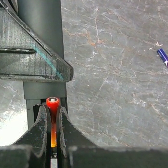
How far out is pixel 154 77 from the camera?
38.3 centimetres

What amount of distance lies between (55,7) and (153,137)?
28.9 cm

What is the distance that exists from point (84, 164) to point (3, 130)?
0.34 m

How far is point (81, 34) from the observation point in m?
0.40

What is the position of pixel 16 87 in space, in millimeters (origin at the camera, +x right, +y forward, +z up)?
(-131, 353, -6)

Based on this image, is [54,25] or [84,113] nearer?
[54,25]

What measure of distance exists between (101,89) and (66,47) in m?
0.11

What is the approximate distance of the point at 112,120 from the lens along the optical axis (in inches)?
13.92

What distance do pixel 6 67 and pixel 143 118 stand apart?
281 mm

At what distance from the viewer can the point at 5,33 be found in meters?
0.15

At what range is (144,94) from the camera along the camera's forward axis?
0.37 m

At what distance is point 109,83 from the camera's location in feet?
1.22

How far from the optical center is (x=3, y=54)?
0.496 ft

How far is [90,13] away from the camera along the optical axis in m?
0.41

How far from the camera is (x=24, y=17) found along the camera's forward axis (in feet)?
0.52

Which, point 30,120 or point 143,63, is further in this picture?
point 143,63

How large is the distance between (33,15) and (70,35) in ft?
0.78

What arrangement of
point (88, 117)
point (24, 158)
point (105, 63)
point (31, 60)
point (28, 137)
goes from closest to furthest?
point (24, 158) < point (28, 137) < point (31, 60) < point (88, 117) < point (105, 63)

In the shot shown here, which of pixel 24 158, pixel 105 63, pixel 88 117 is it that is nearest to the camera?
pixel 24 158

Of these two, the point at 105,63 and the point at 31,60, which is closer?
the point at 31,60

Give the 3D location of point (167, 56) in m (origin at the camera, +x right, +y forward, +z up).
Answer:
(0.158, 0.388, 0.052)

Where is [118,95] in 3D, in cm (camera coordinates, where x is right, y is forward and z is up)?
(6.5, 36.7, -2.1)

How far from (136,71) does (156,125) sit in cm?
10.6
